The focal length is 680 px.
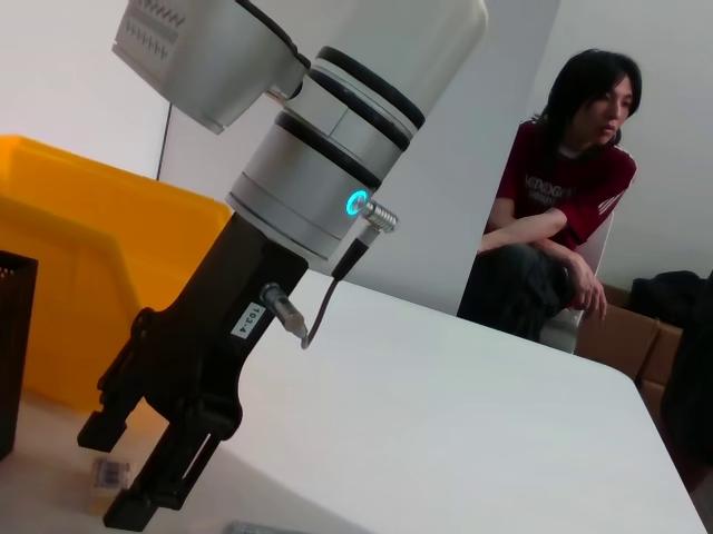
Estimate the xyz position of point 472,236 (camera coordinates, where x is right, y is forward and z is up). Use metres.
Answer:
(0.146, 0.801, 0.040)

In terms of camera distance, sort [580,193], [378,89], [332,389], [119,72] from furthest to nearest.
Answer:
[580,193]
[119,72]
[332,389]
[378,89]

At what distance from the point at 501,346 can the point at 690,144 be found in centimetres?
238.6

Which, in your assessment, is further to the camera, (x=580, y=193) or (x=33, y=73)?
(x=580, y=193)

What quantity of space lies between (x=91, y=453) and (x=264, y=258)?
18.4cm

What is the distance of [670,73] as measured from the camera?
2.651 m

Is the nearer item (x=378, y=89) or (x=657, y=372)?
(x=378, y=89)

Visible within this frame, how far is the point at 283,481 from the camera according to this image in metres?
0.403

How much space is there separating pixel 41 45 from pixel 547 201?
146.9 centimetres

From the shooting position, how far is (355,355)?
0.605m

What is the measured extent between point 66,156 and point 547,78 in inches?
99.13

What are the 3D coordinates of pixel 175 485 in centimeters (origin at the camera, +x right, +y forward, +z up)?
(-7.7, 30.2, -9.5)

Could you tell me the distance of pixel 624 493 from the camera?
0.495m

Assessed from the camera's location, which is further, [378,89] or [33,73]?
[33,73]

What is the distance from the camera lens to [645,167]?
2764 millimetres

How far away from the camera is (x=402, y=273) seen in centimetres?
82.7

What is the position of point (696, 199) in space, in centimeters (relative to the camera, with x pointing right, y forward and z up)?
(140.1, 276.3, 28.5)

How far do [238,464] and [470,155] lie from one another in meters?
0.490

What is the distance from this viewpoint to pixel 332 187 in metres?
0.272

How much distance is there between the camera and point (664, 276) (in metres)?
2.784

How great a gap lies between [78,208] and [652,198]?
270.3cm

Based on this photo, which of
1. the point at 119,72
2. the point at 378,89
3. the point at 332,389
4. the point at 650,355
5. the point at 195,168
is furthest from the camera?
the point at 650,355

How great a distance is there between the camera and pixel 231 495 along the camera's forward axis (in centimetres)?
37.9
